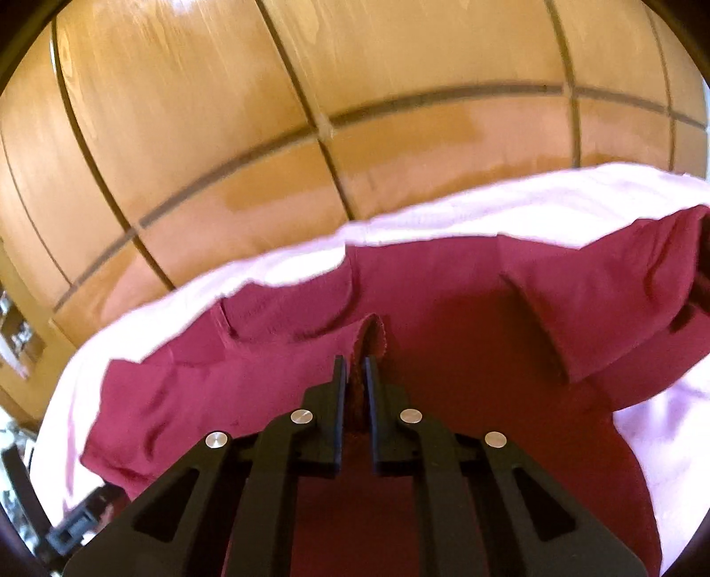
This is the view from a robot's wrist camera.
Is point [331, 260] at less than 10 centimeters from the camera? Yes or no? no
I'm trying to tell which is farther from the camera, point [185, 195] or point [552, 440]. point [185, 195]
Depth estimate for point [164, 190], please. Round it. approximately 33 centimeters
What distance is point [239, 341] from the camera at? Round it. approximately 20 centimeters
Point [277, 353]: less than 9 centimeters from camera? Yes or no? no
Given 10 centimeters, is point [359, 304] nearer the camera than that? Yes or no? no
